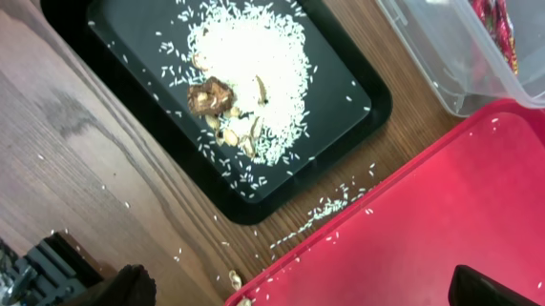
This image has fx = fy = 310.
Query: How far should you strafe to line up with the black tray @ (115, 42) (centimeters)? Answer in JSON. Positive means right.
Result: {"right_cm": -18.0}
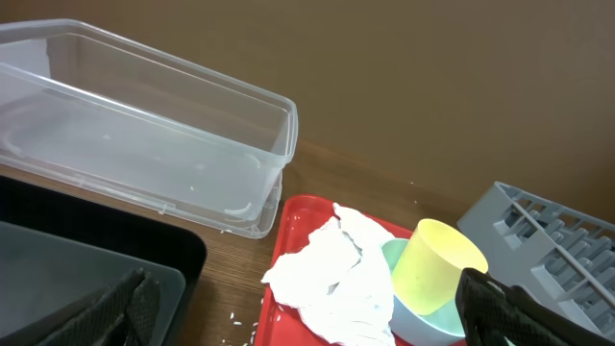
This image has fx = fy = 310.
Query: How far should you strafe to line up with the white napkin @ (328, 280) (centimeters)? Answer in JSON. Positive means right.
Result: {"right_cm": 2.0}
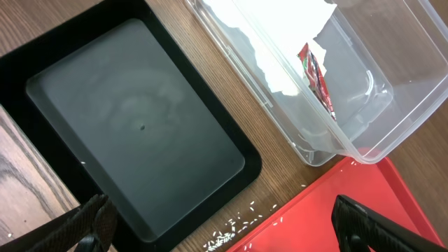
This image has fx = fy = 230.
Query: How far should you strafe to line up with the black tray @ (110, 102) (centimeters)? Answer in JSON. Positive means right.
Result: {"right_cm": -14.3}
